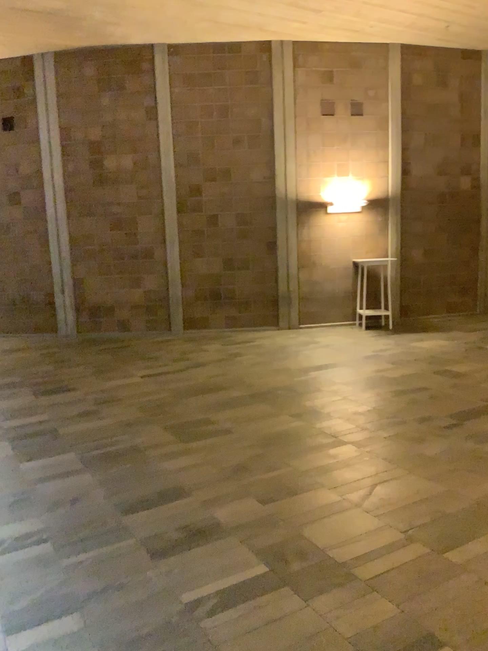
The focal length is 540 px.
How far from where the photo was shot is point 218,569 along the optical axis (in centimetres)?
259

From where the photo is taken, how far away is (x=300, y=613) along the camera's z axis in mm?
2281

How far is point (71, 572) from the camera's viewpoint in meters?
2.62

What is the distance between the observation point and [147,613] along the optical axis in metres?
2.31

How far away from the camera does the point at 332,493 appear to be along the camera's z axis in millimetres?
3314

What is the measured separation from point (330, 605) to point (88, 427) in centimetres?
290

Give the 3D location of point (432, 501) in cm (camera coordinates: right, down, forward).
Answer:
(111, 107, 319)

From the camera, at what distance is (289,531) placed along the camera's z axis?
2900mm

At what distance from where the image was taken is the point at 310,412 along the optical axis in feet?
16.0

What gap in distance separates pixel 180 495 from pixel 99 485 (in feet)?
1.91

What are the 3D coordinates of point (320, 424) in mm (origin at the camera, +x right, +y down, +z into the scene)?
(646, 888, 4539)

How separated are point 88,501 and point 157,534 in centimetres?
64

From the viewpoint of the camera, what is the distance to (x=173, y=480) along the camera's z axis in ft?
11.7

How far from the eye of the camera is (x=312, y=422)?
182 inches

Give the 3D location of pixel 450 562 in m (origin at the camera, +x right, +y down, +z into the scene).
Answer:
(0.98, 1.16, 2.58)
